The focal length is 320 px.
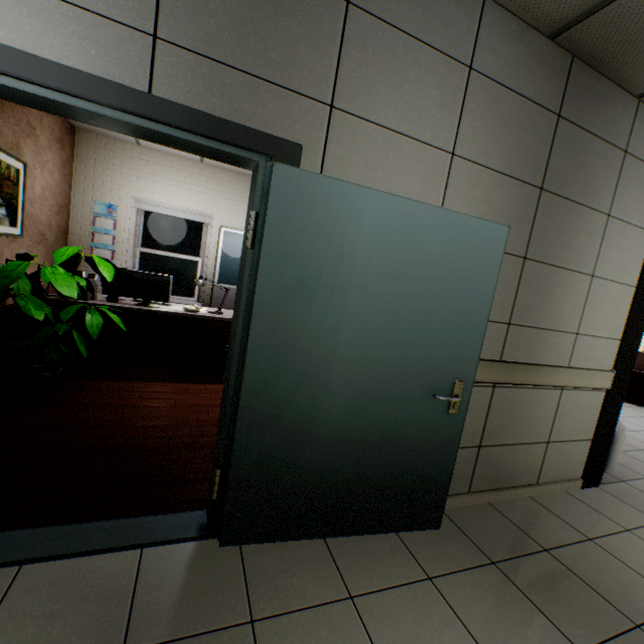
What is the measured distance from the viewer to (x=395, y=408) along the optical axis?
1.93 m

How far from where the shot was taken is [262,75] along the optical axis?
4.98ft

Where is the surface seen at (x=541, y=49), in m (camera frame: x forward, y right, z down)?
(2.07, 1.41, -1.75)

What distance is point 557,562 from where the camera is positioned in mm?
2100

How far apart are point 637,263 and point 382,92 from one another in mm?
2777

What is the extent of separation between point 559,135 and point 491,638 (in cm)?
303

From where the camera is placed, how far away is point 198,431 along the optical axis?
2973 millimetres

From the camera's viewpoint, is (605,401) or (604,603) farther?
(605,401)

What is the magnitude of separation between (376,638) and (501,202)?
99.8 inches

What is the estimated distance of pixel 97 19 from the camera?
1273mm

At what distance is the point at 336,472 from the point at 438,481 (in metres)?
0.73

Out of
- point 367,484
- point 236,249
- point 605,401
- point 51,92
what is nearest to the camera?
point 51,92

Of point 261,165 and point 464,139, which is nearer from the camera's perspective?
point 261,165

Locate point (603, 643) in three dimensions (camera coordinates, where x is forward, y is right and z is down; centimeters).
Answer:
(161, 141, 161)

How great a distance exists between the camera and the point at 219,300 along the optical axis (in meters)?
5.90

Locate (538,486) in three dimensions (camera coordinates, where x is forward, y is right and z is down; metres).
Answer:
(2.86, 1.92, 1.46)

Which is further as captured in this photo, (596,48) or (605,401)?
(605,401)

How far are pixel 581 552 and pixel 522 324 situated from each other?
5.31ft

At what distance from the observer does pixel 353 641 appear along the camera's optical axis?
1429mm

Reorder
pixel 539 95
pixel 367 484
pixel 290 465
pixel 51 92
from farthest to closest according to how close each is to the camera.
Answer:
1. pixel 539 95
2. pixel 367 484
3. pixel 290 465
4. pixel 51 92

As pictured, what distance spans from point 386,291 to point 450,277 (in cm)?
41

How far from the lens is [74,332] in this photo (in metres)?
3.12

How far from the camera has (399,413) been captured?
76.4 inches
